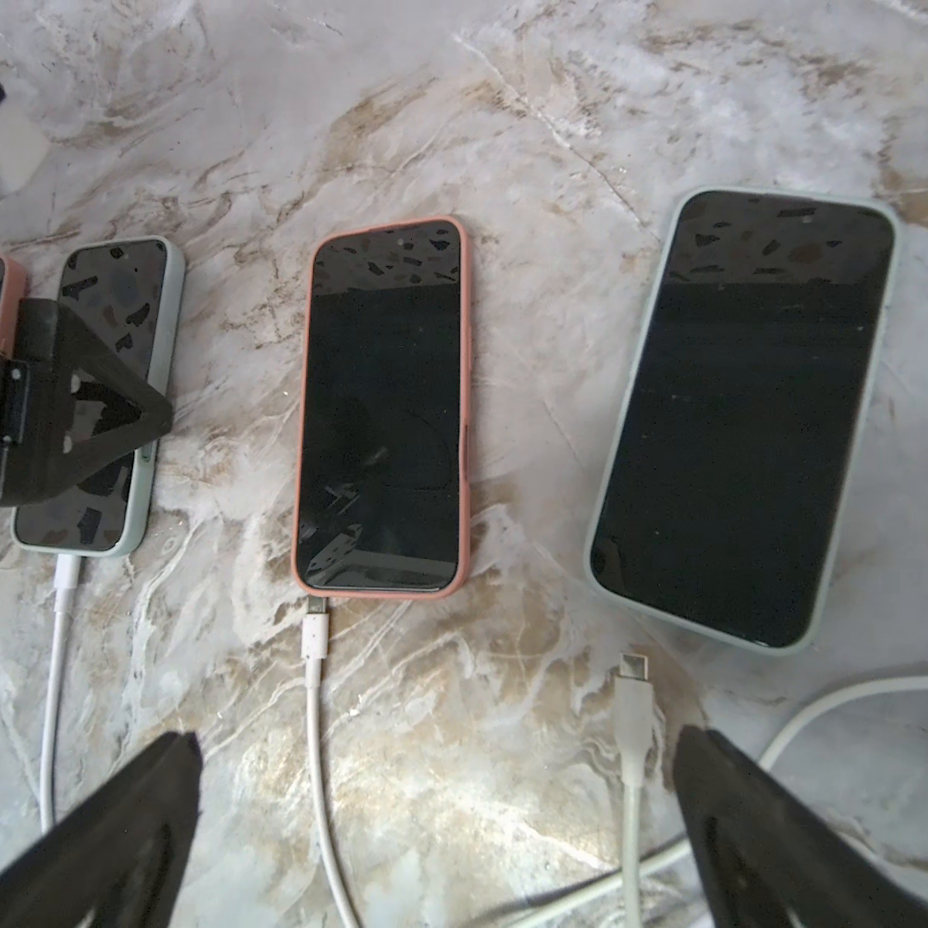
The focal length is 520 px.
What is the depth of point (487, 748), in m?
0.189
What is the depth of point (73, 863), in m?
0.065
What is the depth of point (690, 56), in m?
0.218
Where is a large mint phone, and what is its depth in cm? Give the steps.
Position in the image: (740, 417)
Edges: (691, 629), (797, 194)
Size in the image = √((797 - 691)² + (629 - 194)²) = 448 px
Physical size ≈ 14.8 cm
Depth = focal length · physical size / size in the image = 520 · 14.8 / 448 = 17.2 cm
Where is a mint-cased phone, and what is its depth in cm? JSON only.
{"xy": [114, 290], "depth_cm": 26.0}
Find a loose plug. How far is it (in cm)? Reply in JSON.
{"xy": [632, 691], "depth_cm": 15.5}
